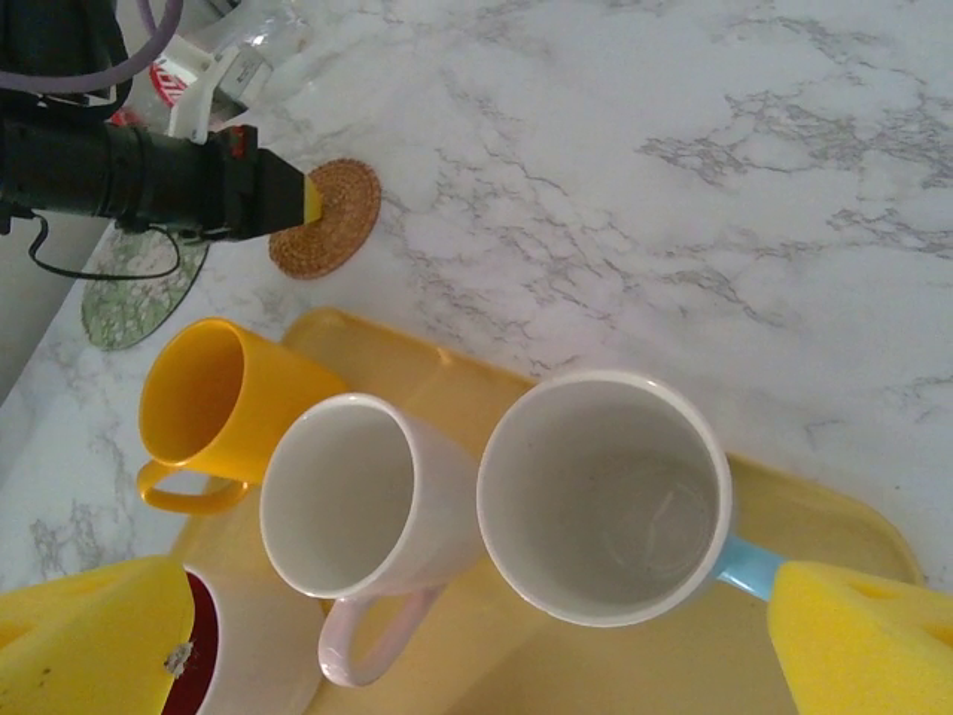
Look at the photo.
Discarding the one that sits lower in the picture, which of the yellow cup at column 224, row 393 or the pink handle is kept?
a. the pink handle
b. the yellow cup

b

Viewed upside down, would the yellow cup at column 224, row 393 look lower in the photo than the light blue cup at column 606, row 505?
a. yes
b. no

a

Swiping the pink handle away from the gripper: right or left, from the camera's view?
a. right
b. left

b

If the light blue cup at column 606, row 505 tows the yellow cup at column 224, row 393 behind it, which way is the pair heading in the image, right or left?
a. right
b. left

a

Scanning the picture left to right like English text, which would you reach first, the pink handle or the light blue cup at column 606, row 505?
a. the pink handle
b. the light blue cup

a

Would a student be correct in claiming the camera is closer to the pink handle than to the yellow cup at column 224, row 393?
a. yes
b. no

a

